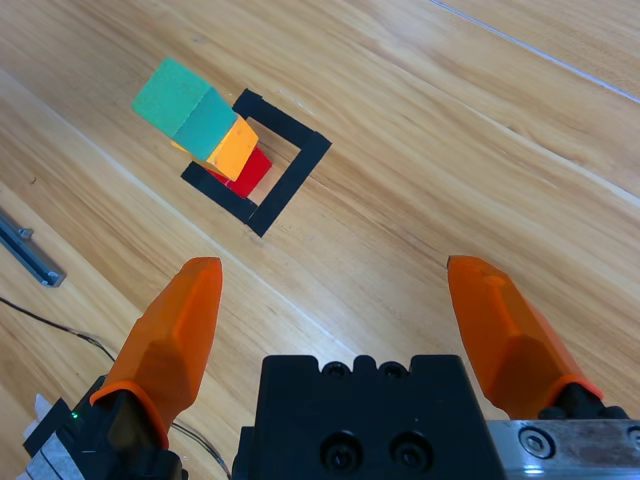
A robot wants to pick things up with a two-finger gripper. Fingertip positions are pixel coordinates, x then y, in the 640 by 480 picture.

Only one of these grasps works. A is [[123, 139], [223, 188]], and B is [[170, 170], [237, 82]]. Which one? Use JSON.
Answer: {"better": "B", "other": "slips"}

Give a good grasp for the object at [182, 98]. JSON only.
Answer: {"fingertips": [[148, 145], [242, 90]]}

